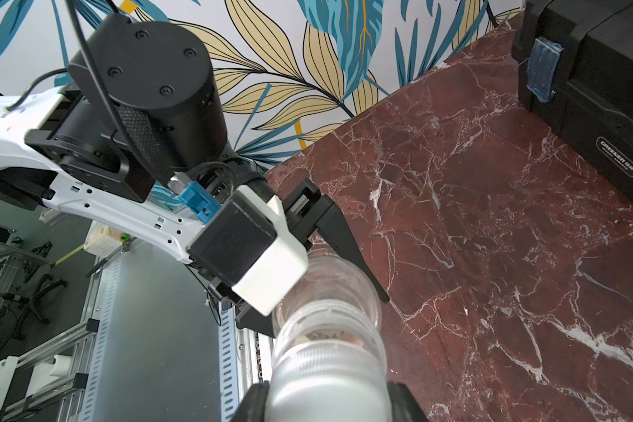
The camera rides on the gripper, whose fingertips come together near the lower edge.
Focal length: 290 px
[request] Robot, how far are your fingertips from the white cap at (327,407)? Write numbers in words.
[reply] two centimetres
